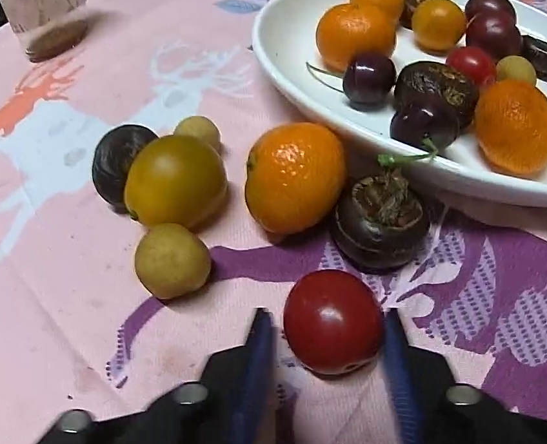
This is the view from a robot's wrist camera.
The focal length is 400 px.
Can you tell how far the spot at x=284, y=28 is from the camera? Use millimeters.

The spot at x=284, y=28 sits about 222 millimeters away.

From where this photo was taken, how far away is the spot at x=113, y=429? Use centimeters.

Roughly 7.5 centimeters.

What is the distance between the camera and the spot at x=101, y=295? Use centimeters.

Approximately 14.3 centimeters.

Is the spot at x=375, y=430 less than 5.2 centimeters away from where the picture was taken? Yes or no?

no

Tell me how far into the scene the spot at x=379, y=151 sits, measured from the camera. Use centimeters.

Roughly 13.5 centimeters.

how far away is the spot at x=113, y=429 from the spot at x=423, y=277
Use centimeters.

Roughly 11.2 centimeters in a straight line.

